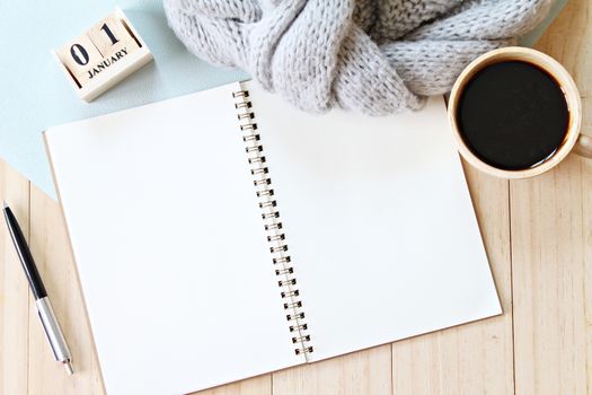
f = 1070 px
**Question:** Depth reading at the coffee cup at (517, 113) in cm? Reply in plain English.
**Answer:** The coffee cup at (517, 113) sits 72.3cm from the camera.

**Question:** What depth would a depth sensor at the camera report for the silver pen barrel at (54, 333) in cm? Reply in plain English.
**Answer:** Looking through the camera, the silver pen barrel at (54, 333) is about 78.5cm away.

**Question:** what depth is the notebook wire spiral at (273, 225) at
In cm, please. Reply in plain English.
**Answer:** The notebook wire spiral at (273, 225) has a depth from the camera of 77.9cm.

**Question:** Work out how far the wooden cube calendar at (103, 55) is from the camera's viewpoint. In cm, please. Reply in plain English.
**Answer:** The distance from the camera to the wooden cube calendar at (103, 55) is 75.7cm.

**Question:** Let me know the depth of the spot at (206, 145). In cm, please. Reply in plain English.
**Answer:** The spot at (206, 145) sits 78.2cm from the camera.

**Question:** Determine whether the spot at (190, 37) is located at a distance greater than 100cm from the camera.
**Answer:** no

